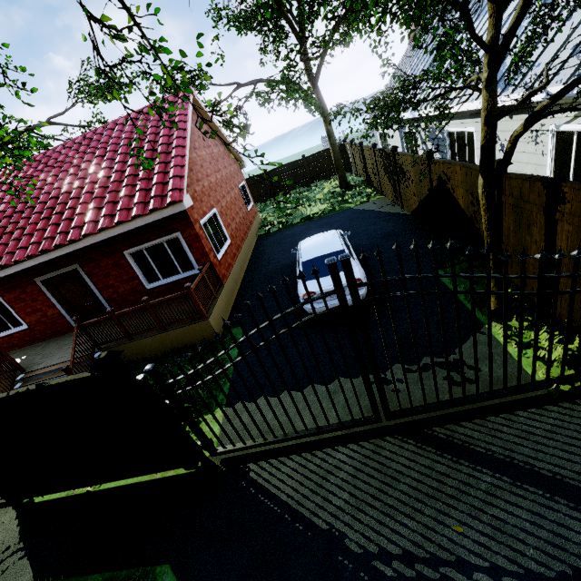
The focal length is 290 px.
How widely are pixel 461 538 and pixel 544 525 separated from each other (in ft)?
2.80

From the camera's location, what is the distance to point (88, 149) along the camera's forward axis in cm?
1091

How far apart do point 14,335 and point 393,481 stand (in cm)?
1357

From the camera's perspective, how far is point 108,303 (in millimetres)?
10078

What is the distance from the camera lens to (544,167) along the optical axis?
6812 mm

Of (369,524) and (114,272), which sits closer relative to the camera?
(369,524)

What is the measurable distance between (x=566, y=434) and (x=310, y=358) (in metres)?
4.12

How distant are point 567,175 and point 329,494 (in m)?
7.99

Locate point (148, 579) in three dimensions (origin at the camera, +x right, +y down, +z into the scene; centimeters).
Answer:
(-190, 388, 389)

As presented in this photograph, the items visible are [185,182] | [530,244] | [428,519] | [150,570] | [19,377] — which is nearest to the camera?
[428,519]

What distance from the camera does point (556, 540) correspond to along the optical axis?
297cm

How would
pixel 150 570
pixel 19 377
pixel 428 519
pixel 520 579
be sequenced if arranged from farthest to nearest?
pixel 19 377
pixel 150 570
pixel 428 519
pixel 520 579

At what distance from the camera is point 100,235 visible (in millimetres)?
8258

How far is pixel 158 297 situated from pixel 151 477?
5.98 metres

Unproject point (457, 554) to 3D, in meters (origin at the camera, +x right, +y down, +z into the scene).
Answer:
(1.80, 2.84, 3.12)

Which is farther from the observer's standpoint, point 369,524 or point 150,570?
point 150,570

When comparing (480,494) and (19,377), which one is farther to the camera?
(19,377)

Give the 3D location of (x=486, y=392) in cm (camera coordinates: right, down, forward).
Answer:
(291, 152, 432)

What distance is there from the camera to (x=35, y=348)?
10547mm

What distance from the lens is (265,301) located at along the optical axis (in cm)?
929

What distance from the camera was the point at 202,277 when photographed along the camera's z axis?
8.52m

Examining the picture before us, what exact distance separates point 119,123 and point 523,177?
13.2 meters

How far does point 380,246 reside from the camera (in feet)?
32.7
